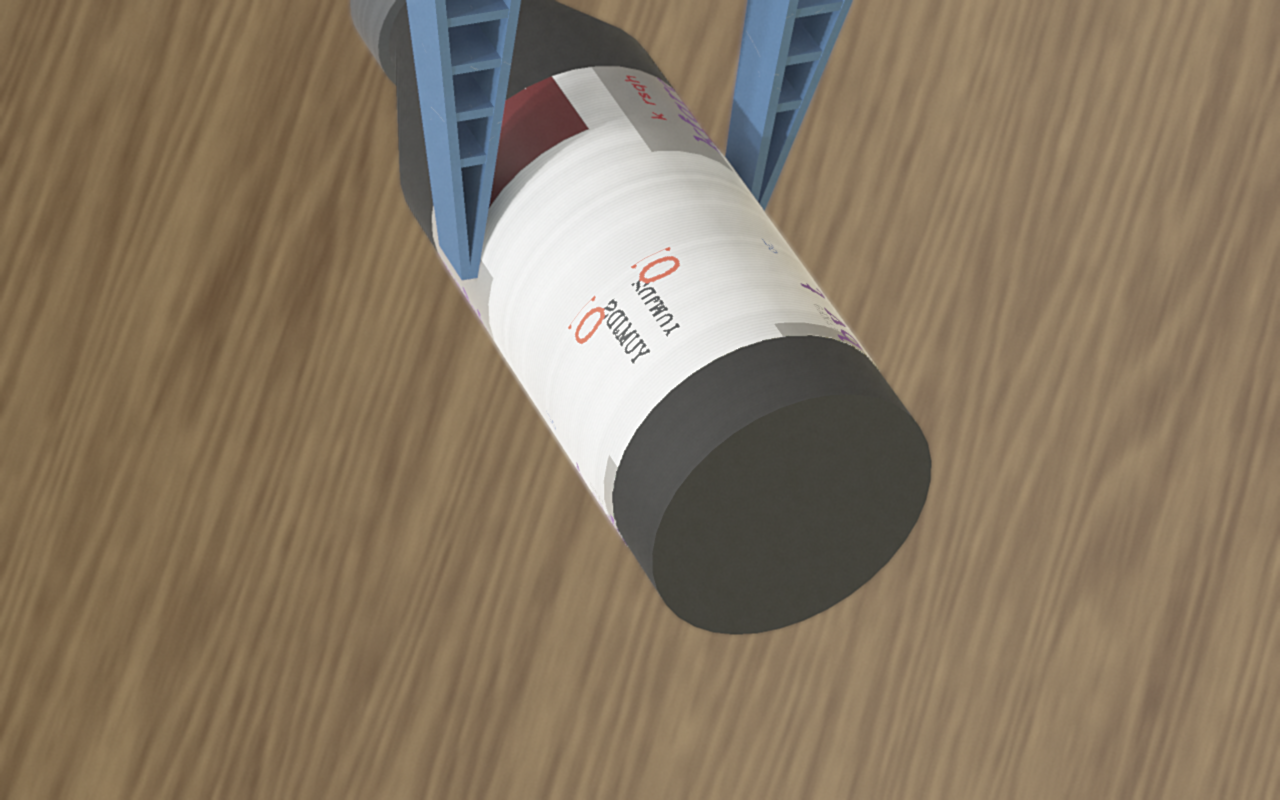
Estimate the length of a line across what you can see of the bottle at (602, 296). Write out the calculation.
Physical size ≈ 4.8 cm
Edge pixels: (506, 360), (753, 197)
Size in the image = √((753 - 506)² + (360 - 197)²) = 296 px
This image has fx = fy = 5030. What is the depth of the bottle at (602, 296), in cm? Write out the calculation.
Depth = focal length · physical size / size in the image = 5030 · 4.8 / 296 = 81.6 cm
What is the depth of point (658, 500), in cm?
77.5
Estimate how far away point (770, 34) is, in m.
0.820
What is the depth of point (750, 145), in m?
0.834
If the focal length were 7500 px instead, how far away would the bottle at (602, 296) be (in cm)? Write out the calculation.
Depth = focal length · physical size / size in the image = 7500 · 4.8 / 296 = 121.6 cm
